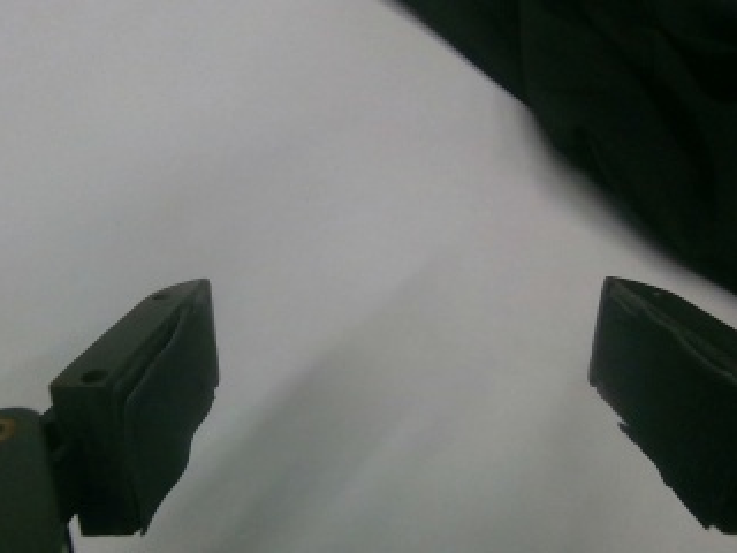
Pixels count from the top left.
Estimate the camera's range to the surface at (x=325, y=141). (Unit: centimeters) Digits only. 19.6
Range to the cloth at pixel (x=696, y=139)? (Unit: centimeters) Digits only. 21.9
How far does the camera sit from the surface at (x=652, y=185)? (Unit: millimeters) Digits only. 204
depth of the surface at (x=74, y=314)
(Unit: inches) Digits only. 5.6
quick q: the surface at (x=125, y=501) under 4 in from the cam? yes
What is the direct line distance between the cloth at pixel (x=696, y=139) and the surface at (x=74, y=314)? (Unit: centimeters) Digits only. 24.9
